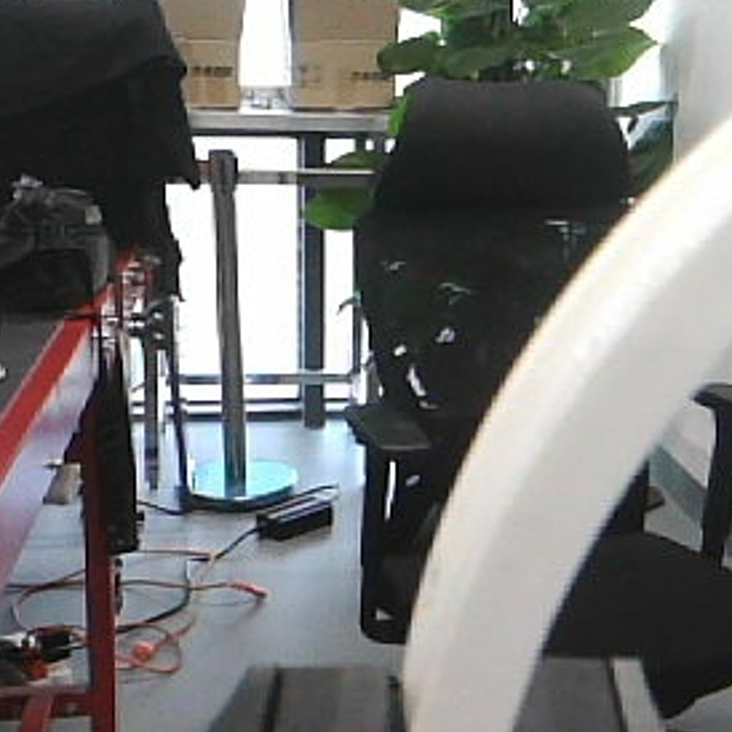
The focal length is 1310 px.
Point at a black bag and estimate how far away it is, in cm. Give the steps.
Position in the image: (49, 260)
Edges: (31, 311), (67, 191)
Span in the image = sqrt((67 - 31)**2 + (311 - 191)**2) = 125 px
Real span ~ 17.8 cm
Depth = focal length * real span / span in the image = 1310 * 17.8 / 125 = 186.5 cm
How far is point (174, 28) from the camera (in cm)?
293.5
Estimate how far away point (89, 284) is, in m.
1.84
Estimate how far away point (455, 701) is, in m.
0.08
